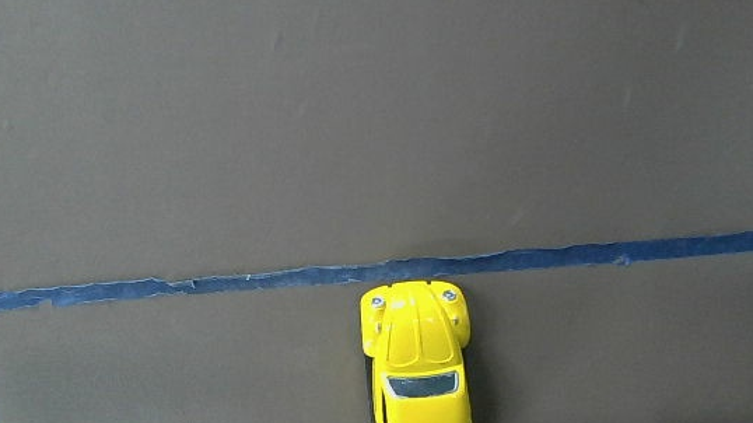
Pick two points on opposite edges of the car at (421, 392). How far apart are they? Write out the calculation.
True size ≈ 4.2 cm
Edges: (370, 396), (467, 390)
Size in the image = √((467 - 370)² + (396 - 390)²) = 97 px
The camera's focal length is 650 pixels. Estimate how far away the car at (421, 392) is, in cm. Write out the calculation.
Depth = focal length · true size / size in the image = 650 · 4.2 / 97 = 28.1 cm
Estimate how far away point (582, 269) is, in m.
0.298
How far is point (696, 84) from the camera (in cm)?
28.2
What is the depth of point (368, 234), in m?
0.296
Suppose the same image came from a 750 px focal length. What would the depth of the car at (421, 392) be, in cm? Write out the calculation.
Depth = focal length · true size / size in the image = 750 · 4.2 / 97 = 32.5 cm
